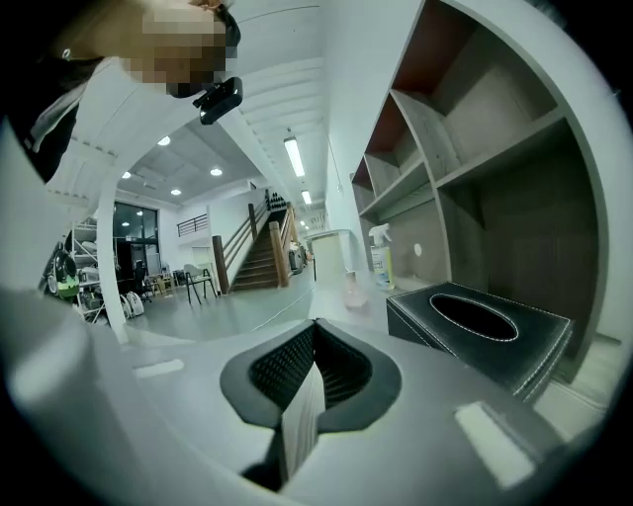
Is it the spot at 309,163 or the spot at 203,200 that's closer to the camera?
spot at 309,163
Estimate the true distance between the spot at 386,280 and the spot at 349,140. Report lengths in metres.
1.16
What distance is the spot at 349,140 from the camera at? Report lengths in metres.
1.06
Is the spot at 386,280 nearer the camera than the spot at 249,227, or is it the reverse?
spot at 386,280
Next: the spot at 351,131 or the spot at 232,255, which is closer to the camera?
spot at 351,131
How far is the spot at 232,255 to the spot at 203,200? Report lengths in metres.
4.28
